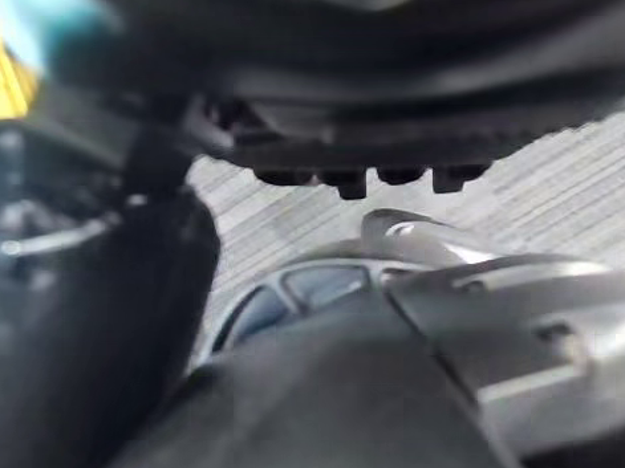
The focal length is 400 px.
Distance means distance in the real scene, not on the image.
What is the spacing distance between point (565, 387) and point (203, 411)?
0.257 ft

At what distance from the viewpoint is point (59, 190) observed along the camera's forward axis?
42mm

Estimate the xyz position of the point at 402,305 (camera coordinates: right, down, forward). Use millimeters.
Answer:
(22, 17, 94)

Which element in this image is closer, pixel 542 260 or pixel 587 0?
pixel 587 0

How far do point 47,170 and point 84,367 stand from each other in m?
0.02

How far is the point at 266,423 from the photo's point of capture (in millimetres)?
49

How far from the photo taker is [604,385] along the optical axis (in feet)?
0.28

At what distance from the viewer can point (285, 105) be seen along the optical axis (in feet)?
0.16

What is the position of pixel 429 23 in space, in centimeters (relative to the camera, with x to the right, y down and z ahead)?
(1.2, -2.1, 4.1)

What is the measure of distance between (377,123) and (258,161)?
0.78 inches

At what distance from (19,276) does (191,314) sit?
20mm

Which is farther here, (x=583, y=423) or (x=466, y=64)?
(x=583, y=423)

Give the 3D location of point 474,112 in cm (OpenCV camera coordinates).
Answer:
(1.9, -1.4, 4.8)

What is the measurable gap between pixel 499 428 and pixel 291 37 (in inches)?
2.89

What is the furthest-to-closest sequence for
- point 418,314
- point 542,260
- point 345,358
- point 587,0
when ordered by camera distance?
point 542,260 → point 418,314 → point 345,358 → point 587,0

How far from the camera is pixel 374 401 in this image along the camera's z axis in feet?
0.20

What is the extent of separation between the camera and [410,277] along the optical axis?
10.2cm

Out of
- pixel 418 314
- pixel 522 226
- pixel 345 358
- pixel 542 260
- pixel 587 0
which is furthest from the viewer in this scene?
pixel 522 226

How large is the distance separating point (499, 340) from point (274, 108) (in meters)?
0.08

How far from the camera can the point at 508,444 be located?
6.9 cm

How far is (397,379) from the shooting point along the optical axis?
2.52 inches

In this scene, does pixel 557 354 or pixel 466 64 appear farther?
pixel 557 354

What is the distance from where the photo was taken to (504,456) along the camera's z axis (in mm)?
65
